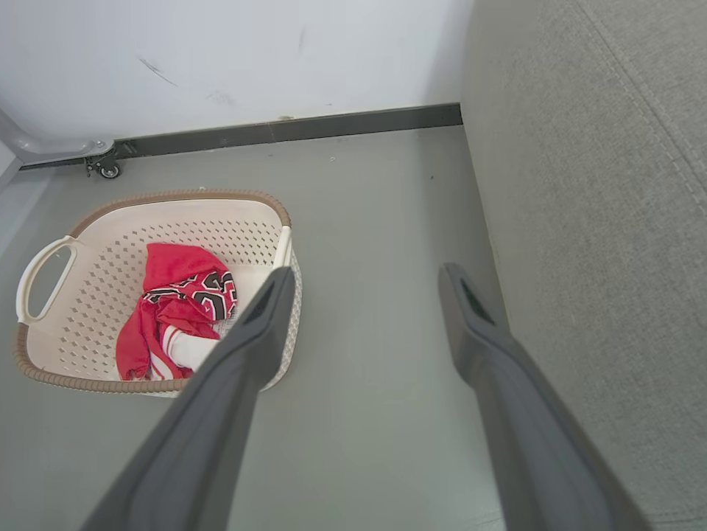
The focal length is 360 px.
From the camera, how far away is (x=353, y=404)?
43.7 cm

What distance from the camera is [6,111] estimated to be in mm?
631

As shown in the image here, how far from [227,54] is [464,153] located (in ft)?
1.352

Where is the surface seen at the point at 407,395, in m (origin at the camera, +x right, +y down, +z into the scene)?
(0.065, 0.153, 0.434)

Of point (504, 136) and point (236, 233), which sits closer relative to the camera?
point (504, 136)

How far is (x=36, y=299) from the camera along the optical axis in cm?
56.6

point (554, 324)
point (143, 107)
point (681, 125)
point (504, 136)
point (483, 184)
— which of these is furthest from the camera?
point (143, 107)

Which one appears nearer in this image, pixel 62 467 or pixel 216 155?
pixel 62 467

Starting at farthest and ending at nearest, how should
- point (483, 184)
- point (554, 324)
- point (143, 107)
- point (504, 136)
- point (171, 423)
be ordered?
point (143, 107), point (483, 184), point (504, 136), point (554, 324), point (171, 423)

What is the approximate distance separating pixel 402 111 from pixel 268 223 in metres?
0.347

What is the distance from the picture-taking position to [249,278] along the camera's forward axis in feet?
1.746

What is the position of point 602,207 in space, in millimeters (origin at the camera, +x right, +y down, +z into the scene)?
(135, -31, 196)

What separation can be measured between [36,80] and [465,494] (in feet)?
2.891

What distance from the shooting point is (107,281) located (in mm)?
467

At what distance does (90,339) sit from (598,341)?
1.673ft

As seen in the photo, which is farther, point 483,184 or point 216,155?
point 216,155

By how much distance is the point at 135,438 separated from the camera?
17.45 inches

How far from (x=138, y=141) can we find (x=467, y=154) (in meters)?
0.623

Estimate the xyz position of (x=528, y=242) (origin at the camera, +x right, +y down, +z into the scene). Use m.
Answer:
(0.131, -0.018, 0.274)

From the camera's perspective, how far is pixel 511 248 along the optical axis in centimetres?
31.2

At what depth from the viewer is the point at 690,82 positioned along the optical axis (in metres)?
0.171

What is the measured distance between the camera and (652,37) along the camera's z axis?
0.625 feet

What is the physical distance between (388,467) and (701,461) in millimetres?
302
